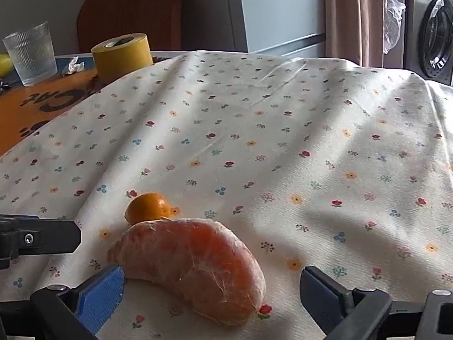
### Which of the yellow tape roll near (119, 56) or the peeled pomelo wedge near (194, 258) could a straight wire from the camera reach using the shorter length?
the peeled pomelo wedge

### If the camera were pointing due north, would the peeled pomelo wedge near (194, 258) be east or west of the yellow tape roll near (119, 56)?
east

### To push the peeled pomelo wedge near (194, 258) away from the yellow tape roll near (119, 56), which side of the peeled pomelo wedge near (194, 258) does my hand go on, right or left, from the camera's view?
left

